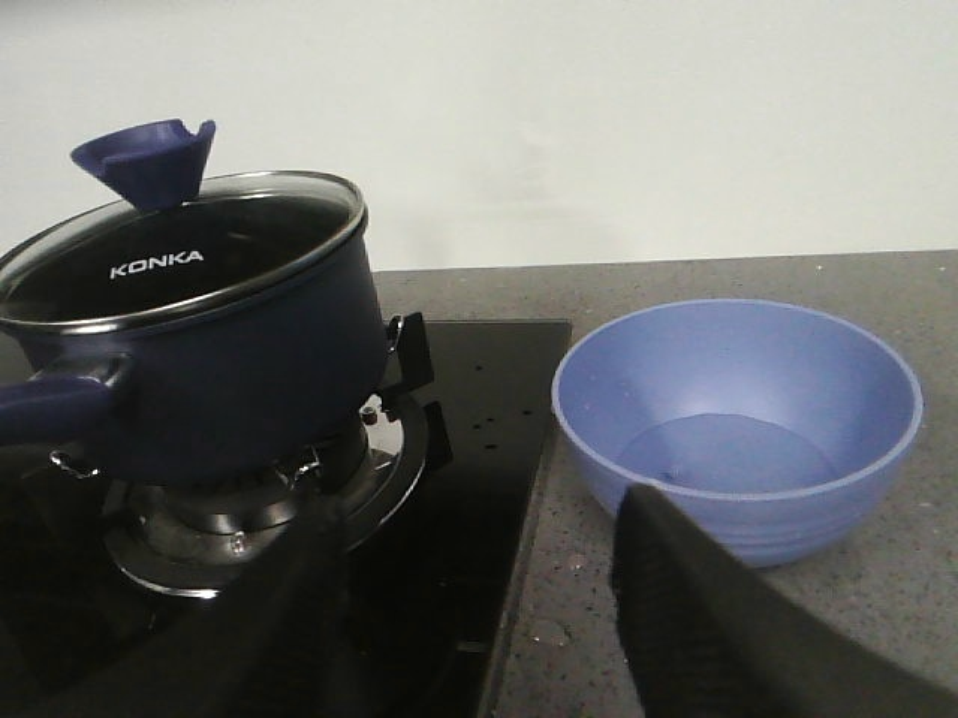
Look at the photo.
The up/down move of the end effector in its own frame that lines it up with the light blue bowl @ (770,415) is 3.8 inches down.
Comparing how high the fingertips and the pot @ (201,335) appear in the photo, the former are lower.
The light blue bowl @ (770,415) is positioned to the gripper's right.
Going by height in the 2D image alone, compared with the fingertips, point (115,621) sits lower.
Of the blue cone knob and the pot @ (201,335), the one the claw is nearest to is the pot.
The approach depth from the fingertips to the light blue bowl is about 9.5 inches.
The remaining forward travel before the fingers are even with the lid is 7.4 inches.
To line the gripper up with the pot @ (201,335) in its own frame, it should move 4.2 inches left and 1.0 inches down.
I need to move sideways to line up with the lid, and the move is 5.5 inches left.
